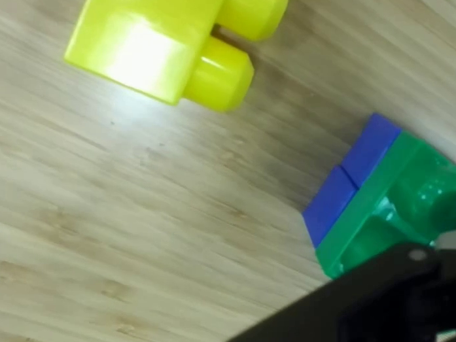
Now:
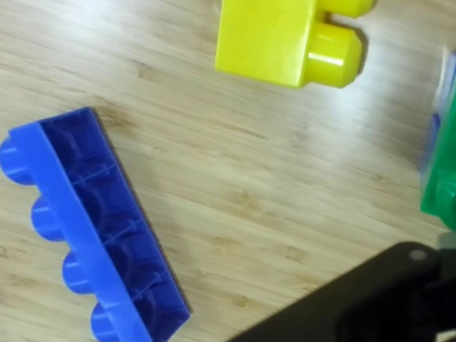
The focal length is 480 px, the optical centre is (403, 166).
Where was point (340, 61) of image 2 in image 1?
[230, 83]
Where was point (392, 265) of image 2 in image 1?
on the gripper
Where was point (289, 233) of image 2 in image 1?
[111, 264]
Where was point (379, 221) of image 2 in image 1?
[229, 259]
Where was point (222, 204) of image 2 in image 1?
[21, 221]
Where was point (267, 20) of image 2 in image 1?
[153, 21]
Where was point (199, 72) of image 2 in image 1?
[28, 53]
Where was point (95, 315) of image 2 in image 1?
out of view
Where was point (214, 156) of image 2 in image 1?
[24, 160]
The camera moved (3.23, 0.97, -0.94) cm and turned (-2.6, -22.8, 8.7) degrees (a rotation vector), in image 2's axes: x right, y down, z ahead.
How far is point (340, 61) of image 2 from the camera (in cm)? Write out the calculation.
Same point in image 1: (230, 83)
Lens distortion: small
Corrected for the turn = (230, 83) rotated by (2.6, 22.8, -8.7) degrees = (415, 78)
Parallax in x = 415 - 340 = 75 px
Pixels from centre = 415 - 403 = 12 px
Depth = (focal length * move right - pixels from centre * move ahead) / parallax = (480 * 3.23 - 12 * (-0.94)) / 75 = (1550.4 - (-11.28)) / 75 = 1561.68 / 75 = 20.8 cm
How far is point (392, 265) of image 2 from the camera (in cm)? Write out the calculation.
Same point in image 1: it moves with the camera, so can't triangulate
Depth ~ 11.5 cm
